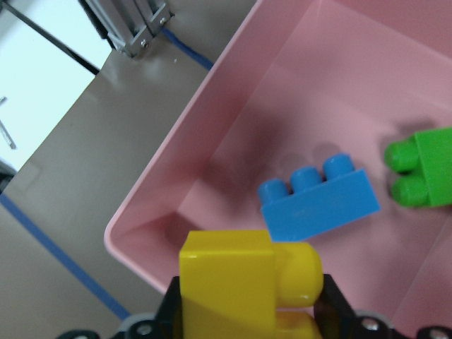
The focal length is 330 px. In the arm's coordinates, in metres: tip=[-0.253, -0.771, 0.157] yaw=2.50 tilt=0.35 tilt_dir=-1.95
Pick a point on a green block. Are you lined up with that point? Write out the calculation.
Green block: at (421, 158)
Spot straight below the gripper: (253, 288)
Offset right in the picture ~ 0.144 m
Offset up in the picture ~ 0.091 m
Picture right, in the arm's axes = (cos(yaw), sin(yaw)) = (cos(2.50), sin(2.50)) = (-0.801, 0.598)
Picture up, in the arm's axes = (-sin(yaw), cos(yaw)) = (-0.598, -0.801)
Move = offset right * picture right + offset up * picture up = 0.144 * (-0.801, 0.598) + 0.091 * (-0.598, -0.801) = (-0.170, 0.013) m
Target = tip + move = (-0.253, -0.771) + (-0.170, 0.013) = (-0.423, -0.758) m
Distance to move = sqrt((-0.170)**2 + 0.013**2) = 0.170 m
Lined up (within 0.02 m)? 0.170 >= 0.02, so no
